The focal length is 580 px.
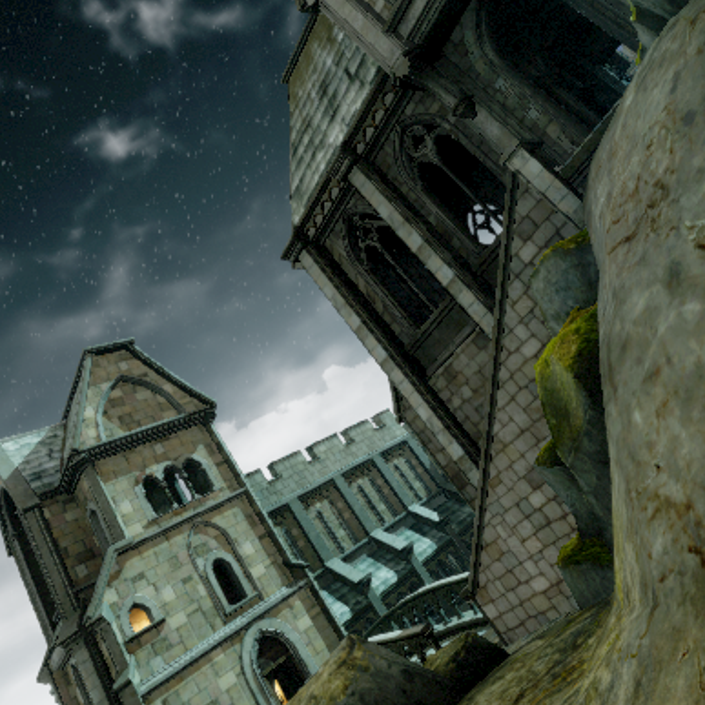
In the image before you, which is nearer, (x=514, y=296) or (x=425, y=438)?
(x=514, y=296)

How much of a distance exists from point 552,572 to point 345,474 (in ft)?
66.7

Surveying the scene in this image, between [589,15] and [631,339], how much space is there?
388 inches

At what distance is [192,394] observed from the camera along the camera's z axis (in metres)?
27.2

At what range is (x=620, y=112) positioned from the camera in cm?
844

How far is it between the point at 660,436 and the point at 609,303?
7.27 ft

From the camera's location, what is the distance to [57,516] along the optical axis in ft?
78.7

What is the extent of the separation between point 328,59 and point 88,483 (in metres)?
18.2

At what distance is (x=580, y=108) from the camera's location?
1549 centimetres

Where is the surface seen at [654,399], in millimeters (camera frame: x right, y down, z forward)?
(2584, 374, 5147)

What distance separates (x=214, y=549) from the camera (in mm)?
23935

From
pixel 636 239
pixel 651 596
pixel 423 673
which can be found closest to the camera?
pixel 651 596

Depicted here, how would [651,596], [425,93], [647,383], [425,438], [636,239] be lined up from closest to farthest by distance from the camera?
1. [651,596]
2. [647,383]
3. [636,239]
4. [425,93]
5. [425,438]

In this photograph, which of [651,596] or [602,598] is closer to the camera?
[651,596]

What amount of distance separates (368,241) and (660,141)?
11.8 metres

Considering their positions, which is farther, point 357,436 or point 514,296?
point 357,436

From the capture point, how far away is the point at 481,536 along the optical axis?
544 inches

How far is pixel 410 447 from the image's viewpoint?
119 ft

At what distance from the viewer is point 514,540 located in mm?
13271

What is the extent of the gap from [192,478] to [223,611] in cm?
769

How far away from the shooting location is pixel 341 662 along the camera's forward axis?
29.2ft

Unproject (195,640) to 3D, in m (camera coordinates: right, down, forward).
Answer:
(-5.58, 10.04, 21.54)

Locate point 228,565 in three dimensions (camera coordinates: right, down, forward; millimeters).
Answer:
(-4950, 8302, 23889)
